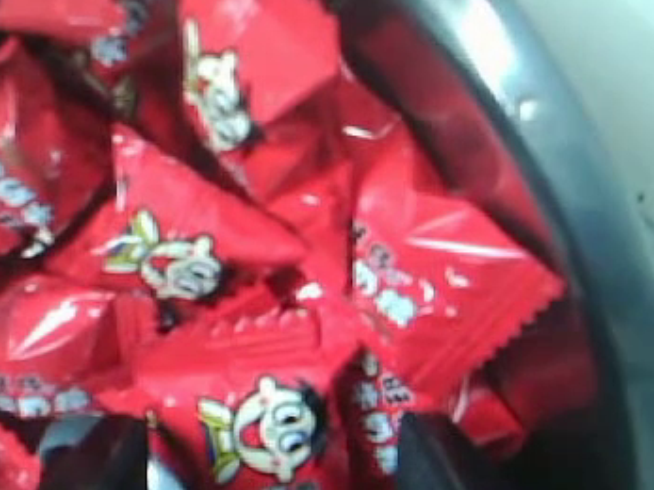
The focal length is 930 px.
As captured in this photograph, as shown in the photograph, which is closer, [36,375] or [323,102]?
[323,102]

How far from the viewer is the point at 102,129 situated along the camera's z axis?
118mm

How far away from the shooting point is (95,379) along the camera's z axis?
0.127 metres

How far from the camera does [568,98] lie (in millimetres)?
92

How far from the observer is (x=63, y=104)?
111 mm

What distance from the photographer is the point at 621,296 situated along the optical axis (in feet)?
0.325

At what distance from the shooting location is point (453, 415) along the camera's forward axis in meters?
0.126

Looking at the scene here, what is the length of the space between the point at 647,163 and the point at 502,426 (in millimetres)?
42

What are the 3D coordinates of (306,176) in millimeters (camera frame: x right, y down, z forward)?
(-2, -8, 105)

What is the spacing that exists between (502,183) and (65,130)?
2.05 inches

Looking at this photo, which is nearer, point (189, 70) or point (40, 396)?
point (189, 70)

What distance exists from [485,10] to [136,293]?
0.191ft

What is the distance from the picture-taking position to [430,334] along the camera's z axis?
0.374 ft

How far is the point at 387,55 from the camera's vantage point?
4.07 inches

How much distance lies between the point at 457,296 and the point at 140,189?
41 millimetres

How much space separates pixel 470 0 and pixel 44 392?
78mm

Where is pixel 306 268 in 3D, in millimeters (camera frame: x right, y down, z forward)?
(-3, 3, 118)

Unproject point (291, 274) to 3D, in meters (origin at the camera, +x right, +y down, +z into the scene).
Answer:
(-0.005, 0.004, 0.121)

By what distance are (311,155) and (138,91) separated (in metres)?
0.027

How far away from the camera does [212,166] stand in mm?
115

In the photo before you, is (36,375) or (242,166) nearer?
(242,166)
